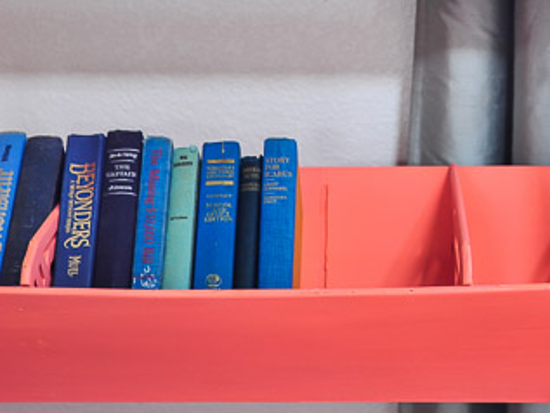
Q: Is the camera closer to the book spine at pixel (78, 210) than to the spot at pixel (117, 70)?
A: yep
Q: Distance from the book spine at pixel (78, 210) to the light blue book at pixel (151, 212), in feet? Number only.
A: 0.3
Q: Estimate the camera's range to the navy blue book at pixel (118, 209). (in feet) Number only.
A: 5.6
